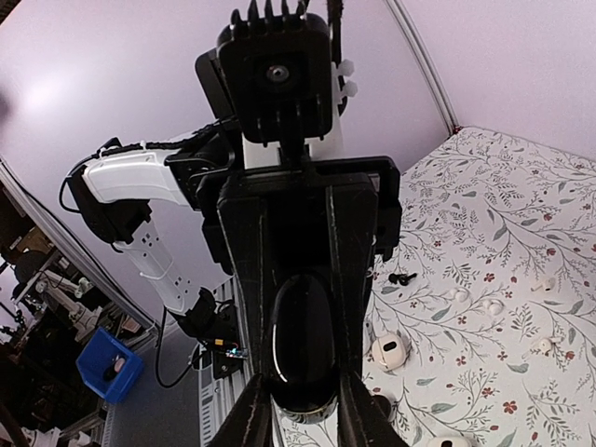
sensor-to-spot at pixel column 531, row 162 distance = 20.0 in.
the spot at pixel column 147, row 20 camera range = 21.4 in.
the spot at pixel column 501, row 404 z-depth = 10.5 in.
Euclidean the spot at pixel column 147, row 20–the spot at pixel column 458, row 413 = 34.4 in.
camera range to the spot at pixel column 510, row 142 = 23.2 in.
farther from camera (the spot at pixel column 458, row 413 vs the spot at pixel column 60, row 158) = The spot at pixel column 60, row 158.
